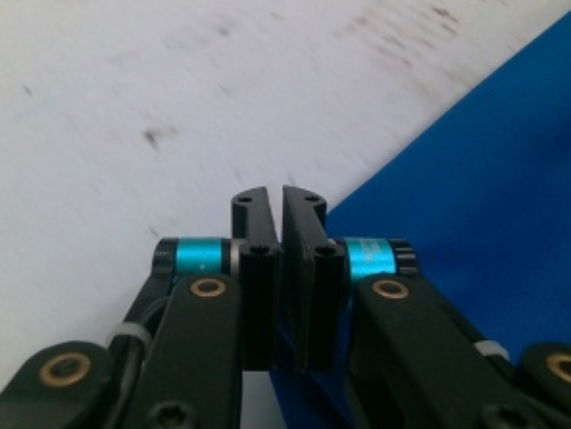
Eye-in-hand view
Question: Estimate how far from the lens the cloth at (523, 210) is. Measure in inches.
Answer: The depth of the cloth at (523, 210) is 5.7in.

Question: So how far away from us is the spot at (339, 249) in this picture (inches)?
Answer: Relative to the camera, the spot at (339, 249) sits at a depth of 3.4in.

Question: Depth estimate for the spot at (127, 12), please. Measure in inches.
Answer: The estimated depth of the spot at (127, 12) from the camera is 7.9in.

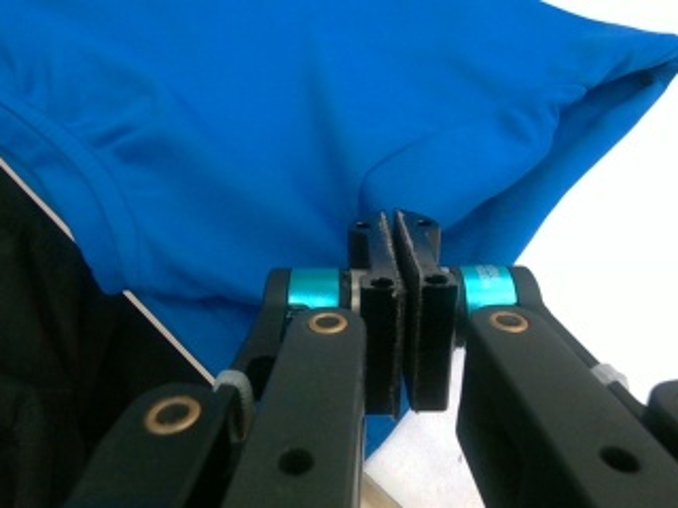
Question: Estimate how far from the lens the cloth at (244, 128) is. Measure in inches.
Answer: The depth of the cloth at (244, 128) is 7.4in.

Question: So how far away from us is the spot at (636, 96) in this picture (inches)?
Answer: Relative to the camera, the spot at (636, 96) sits at a depth of 8.0in.

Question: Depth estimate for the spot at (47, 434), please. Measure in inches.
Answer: The estimated depth of the spot at (47, 434) from the camera is 11.2in.

